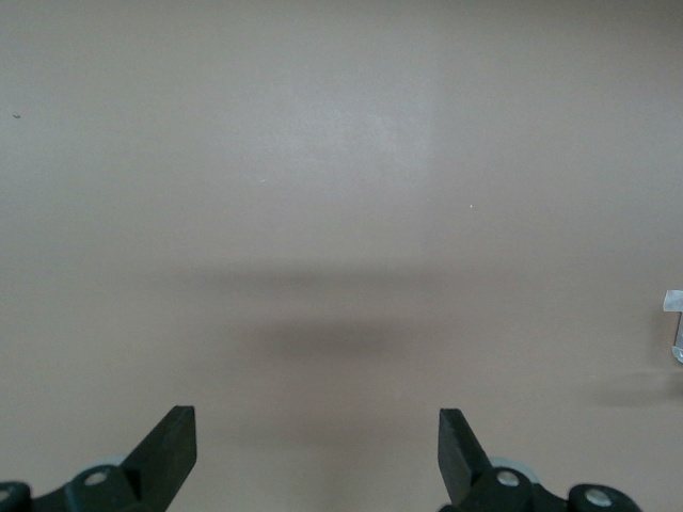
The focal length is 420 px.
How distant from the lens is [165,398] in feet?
1.908

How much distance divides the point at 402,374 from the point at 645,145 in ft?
1.464

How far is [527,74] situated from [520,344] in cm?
36.1

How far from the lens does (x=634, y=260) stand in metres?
0.566

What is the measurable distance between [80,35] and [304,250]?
1.247ft

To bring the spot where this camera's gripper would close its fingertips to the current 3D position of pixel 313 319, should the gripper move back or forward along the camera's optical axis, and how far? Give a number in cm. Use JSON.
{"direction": "forward", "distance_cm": 40.4}

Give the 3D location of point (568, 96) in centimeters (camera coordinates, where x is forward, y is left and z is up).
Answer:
(52.9, -28.8, 21.2)

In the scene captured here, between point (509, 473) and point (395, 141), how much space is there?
47.6cm

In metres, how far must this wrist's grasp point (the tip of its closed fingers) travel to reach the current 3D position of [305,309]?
0.404

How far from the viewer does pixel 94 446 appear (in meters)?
0.590

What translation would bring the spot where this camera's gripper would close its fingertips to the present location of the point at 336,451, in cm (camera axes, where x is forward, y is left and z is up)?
(43.7, 0.2, -21.7)

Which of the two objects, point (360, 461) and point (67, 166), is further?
point (360, 461)

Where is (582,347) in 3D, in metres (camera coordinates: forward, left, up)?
(0.585, -0.338, -0.123)

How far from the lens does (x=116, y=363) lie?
0.572 m

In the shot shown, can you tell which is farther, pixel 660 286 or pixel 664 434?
pixel 664 434

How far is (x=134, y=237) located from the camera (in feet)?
1.787

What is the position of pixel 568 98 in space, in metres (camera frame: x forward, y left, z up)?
(0.529, -0.288, 0.209)

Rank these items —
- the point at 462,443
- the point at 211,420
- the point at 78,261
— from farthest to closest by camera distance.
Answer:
1. the point at 211,420
2. the point at 78,261
3. the point at 462,443

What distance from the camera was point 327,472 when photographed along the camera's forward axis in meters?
0.606

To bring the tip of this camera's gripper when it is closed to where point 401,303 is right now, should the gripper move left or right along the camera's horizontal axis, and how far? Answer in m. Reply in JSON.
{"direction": "right", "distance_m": 0.088}

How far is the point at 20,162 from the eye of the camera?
0.526m

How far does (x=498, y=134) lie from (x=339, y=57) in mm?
226

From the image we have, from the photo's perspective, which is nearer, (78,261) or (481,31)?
(481,31)

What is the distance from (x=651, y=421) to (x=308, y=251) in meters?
0.563

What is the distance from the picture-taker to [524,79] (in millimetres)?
524

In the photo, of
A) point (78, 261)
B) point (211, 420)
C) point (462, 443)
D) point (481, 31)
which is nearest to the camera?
point (462, 443)

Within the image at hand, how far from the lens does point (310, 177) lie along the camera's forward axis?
0.538m
